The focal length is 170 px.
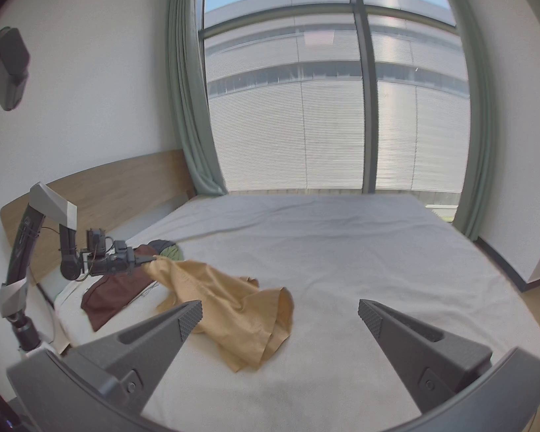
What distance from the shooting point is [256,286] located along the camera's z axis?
0.494 m

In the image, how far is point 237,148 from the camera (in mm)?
1445

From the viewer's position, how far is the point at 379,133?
3.562 feet

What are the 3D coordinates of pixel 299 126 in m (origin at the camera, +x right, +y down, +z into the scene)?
(0.231, -0.730, 1.287)

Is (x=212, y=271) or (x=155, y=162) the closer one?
(x=212, y=271)

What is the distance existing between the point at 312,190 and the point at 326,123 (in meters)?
0.579

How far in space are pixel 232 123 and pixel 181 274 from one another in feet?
4.392

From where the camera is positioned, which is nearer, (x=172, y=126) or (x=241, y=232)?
(x=241, y=232)

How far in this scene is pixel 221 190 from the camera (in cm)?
154.7

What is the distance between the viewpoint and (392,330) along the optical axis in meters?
0.058

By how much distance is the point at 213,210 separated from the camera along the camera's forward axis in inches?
47.95

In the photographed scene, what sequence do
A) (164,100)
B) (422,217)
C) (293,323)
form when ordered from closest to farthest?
(293,323) < (422,217) < (164,100)

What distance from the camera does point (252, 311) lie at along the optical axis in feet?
1.305

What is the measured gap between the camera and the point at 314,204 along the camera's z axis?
1.132 metres

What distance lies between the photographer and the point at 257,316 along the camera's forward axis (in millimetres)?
383

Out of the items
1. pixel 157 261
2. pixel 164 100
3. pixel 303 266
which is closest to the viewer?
pixel 157 261

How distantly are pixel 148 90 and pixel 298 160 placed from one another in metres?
1.416

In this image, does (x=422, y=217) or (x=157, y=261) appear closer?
(x=157, y=261)

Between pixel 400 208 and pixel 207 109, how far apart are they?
5.418 ft

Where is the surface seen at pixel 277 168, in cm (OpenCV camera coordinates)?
(6.7, -40.6, 145.2)

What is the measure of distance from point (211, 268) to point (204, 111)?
1.336 metres

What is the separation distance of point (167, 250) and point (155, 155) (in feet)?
2.947

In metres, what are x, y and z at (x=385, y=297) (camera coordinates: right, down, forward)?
(0.332, 0.237, 0.403)
